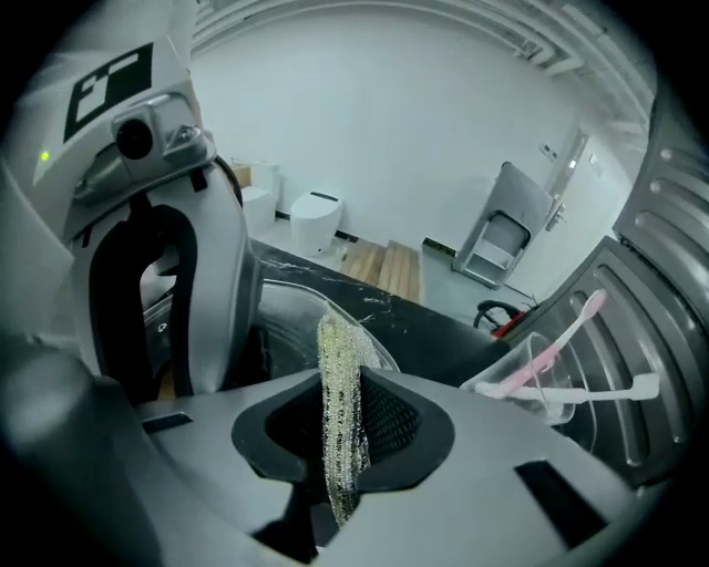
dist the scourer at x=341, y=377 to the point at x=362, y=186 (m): 1.81
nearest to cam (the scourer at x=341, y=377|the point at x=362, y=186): scourer at x=341, y=377
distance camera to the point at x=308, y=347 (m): 0.16
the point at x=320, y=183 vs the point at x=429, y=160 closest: point at x=429, y=160
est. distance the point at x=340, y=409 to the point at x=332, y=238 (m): 1.90
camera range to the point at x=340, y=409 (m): 0.07
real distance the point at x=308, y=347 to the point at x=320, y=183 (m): 1.89
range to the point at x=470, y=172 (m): 1.18
